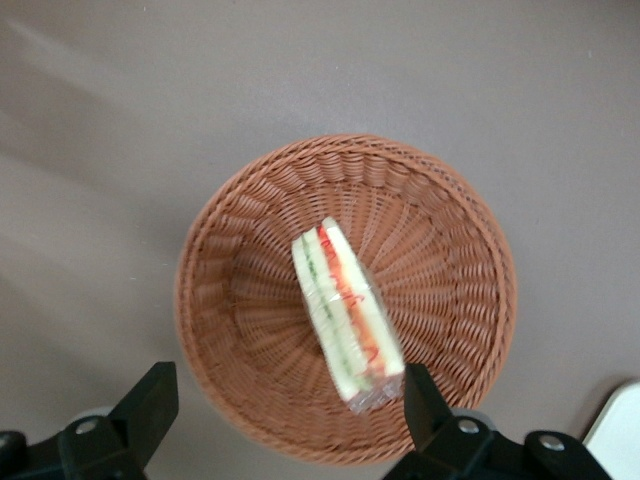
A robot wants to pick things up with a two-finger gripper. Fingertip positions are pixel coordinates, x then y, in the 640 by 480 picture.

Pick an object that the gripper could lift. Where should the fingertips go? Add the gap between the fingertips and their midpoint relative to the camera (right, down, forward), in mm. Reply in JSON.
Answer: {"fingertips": [[308, 349], [394, 304]], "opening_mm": 73, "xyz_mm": [21, 61, 289]}

